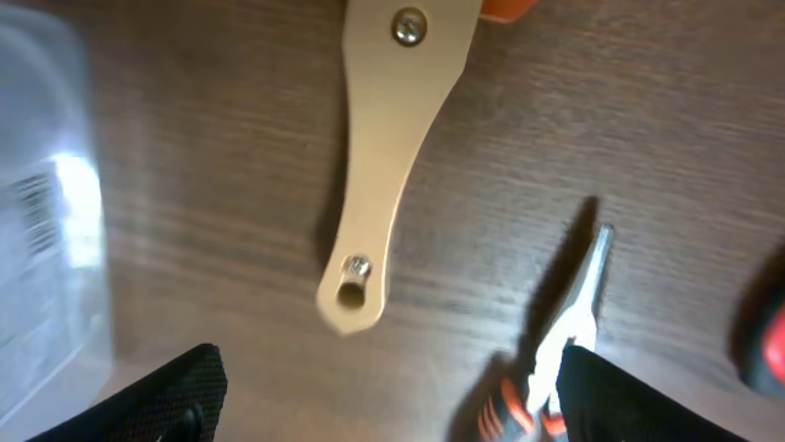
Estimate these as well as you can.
**How far is the orange-bladed scraper at (390, 147) from me, looking through this camera? Round it.**
approx. 12 centimetres

**How much up-down offset separates the orange-bladed scraper at (390, 147) from the TCP's approach line in the tool frame? Round it.**
4 centimetres up

